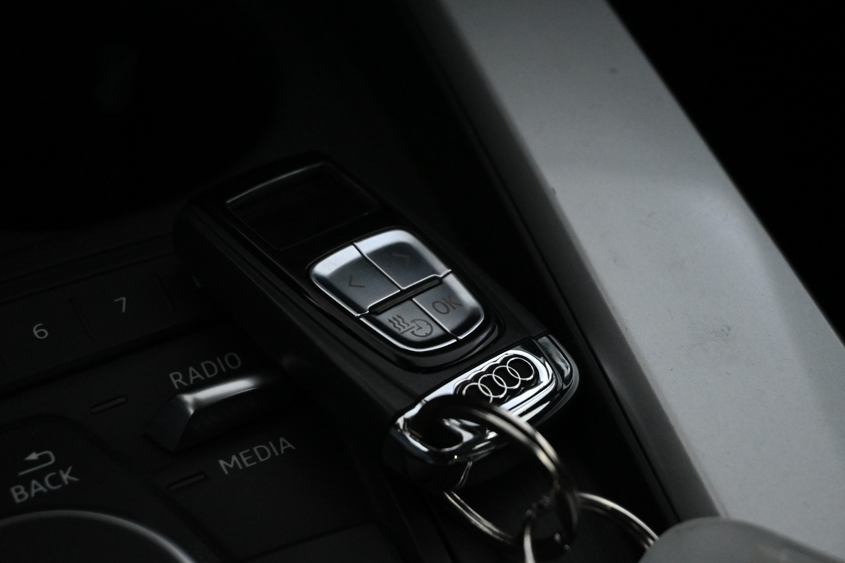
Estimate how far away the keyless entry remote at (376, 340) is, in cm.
27.3
